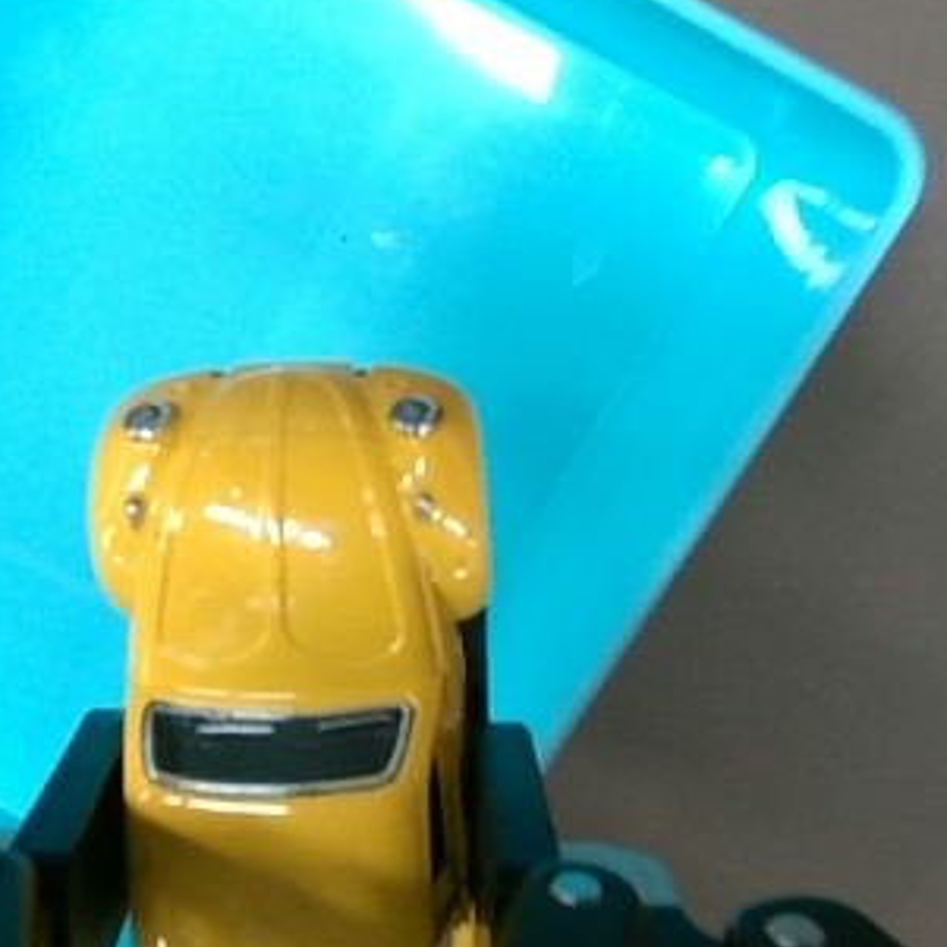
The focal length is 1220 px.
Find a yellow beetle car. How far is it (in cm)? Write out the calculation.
Pixel: (291, 536)
Edges: (127, 737), (467, 737)
Apparent size = 467 - 127 = 340 px
Real size: about 3.9 cm
Depth = focal length * real size / apparent size = 1220 * 3.9 / 340 = 14.0 cm
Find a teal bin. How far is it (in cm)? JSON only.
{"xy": [89, 64], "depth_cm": 34.7}
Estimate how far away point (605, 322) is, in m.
0.346
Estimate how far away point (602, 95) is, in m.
0.333
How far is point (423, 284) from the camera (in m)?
0.350
